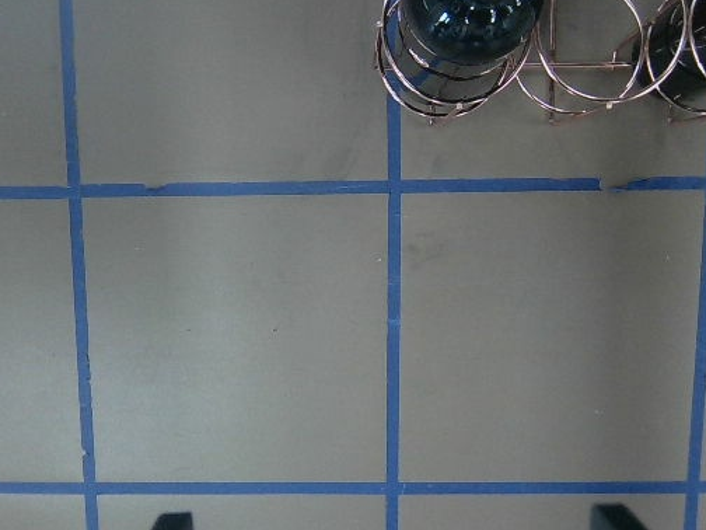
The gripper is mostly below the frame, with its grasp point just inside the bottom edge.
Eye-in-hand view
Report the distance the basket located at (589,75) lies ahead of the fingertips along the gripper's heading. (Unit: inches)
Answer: 13 inches
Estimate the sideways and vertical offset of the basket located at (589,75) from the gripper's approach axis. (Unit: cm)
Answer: Right: 17 centimetres, up: 18 centimetres
